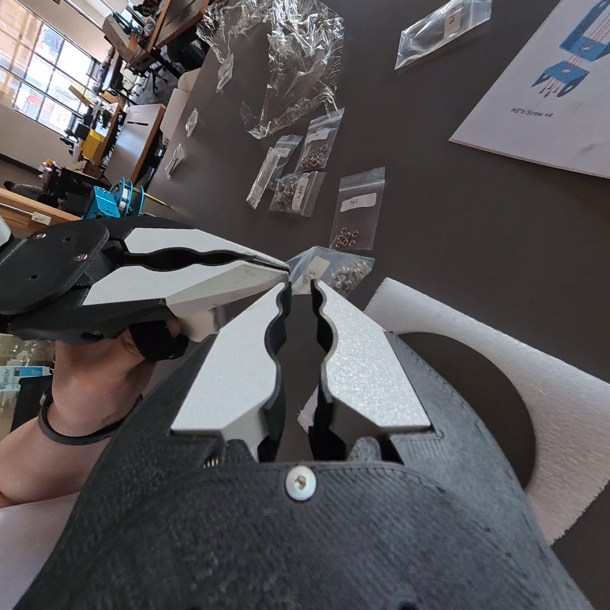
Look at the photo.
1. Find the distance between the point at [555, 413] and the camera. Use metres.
Depth: 0.103 meters.
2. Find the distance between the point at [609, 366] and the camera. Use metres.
Depth: 0.105 meters.
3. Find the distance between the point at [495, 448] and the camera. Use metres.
Depth: 0.060 meters.
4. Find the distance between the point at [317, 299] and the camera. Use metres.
Depth: 0.126 meters.
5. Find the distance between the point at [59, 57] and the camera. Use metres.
Depth: 4.622 meters.
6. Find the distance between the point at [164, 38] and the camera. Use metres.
Depth: 2.351 meters.
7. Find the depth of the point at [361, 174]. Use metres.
About 0.206 meters.
